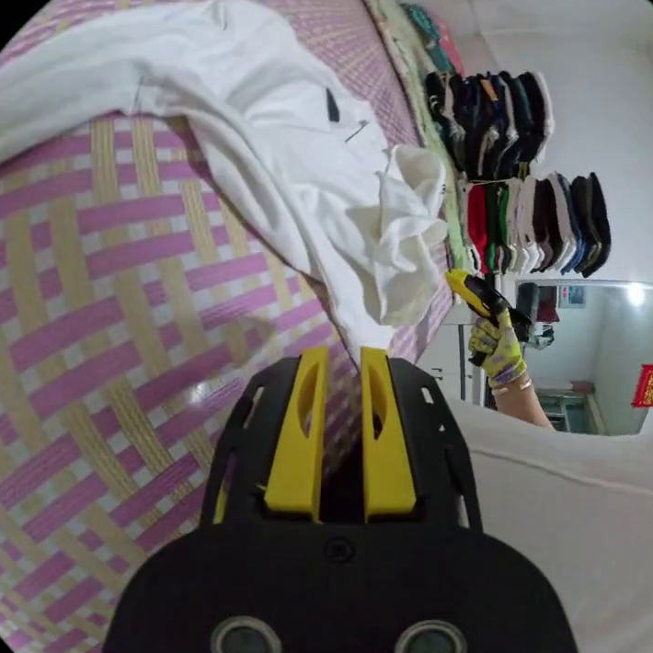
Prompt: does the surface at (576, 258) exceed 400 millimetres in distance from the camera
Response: yes

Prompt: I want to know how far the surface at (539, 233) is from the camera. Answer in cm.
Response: 71.4 centimetres

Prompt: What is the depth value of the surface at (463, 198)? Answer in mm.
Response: 893 millimetres

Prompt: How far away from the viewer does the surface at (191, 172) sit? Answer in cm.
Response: 18.0 centimetres

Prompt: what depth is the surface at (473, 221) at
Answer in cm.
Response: 87.8 centimetres

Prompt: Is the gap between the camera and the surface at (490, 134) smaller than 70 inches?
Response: yes

